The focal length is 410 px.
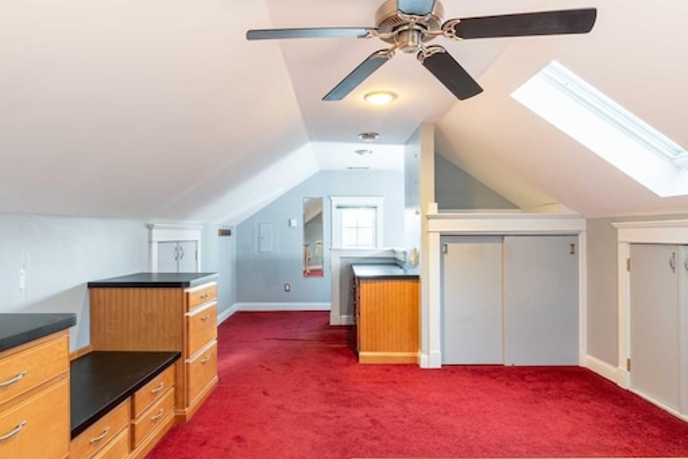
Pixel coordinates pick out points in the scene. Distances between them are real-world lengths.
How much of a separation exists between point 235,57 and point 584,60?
1.79m

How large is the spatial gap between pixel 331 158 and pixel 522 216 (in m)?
2.91

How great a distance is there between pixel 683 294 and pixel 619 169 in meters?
0.96

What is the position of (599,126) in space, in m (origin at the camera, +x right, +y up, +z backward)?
(1.70, 0.68, -2.72)

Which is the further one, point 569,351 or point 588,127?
point 569,351

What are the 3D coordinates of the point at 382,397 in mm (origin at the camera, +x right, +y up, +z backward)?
(299, -1304, -3092)

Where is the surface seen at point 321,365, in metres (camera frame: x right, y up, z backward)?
(-0.22, -1.33, -3.94)

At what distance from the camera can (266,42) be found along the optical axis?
218 centimetres

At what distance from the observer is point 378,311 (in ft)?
13.1

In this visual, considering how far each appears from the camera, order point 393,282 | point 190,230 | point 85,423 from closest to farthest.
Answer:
1. point 85,423
2. point 393,282
3. point 190,230

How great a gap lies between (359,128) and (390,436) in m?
2.74

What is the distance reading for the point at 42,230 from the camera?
2434mm

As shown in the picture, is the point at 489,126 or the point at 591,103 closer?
the point at 591,103

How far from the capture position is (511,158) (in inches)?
140

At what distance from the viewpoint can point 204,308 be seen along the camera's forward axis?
9.92ft

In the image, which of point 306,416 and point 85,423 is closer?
point 85,423

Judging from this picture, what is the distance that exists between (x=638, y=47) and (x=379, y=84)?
149cm

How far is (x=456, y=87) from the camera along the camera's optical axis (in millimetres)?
2091

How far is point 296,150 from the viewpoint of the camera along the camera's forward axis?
475 cm

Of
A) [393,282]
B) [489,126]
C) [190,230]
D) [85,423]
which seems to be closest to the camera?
[85,423]

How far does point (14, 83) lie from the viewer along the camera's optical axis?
142 centimetres

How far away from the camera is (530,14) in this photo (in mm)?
1441

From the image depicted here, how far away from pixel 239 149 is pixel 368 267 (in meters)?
2.28
